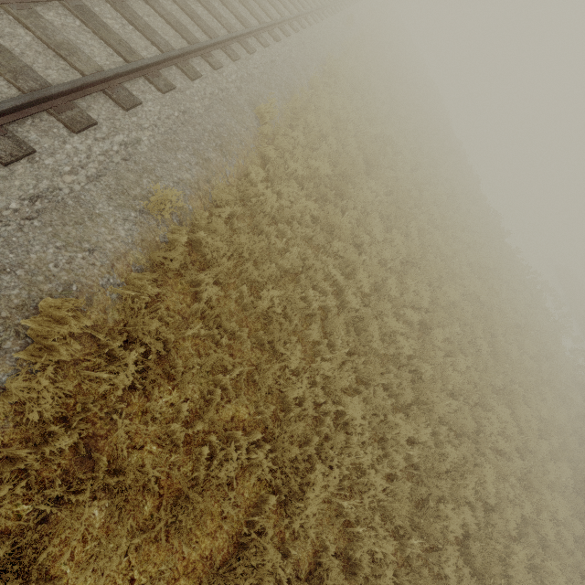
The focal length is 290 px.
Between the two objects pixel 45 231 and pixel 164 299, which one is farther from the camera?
pixel 164 299

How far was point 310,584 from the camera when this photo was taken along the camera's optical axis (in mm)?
4094

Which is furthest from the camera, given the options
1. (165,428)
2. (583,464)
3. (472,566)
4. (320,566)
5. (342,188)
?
(583,464)

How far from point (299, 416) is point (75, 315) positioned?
12.1 ft

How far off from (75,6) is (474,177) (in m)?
29.1

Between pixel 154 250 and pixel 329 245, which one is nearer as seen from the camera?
pixel 154 250

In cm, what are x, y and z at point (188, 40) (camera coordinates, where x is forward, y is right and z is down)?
(670, -238, -577)

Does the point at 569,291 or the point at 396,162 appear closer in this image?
the point at 396,162

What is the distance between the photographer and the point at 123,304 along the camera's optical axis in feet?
13.4

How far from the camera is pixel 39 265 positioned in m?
3.35

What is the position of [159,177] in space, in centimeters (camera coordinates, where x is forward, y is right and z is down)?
(487, -221, -191)

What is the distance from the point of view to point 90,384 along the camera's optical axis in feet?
11.8

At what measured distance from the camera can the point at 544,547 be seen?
8.05 metres

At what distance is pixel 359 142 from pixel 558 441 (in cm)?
1409

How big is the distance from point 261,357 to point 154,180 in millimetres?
3493

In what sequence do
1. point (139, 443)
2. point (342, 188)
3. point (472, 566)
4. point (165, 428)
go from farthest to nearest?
point (342, 188)
point (472, 566)
point (165, 428)
point (139, 443)

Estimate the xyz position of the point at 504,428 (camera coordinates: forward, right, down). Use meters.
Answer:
(9.34, 6.76, 4.34)

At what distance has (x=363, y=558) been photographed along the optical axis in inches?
178

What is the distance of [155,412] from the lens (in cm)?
380

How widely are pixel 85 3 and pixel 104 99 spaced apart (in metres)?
2.37
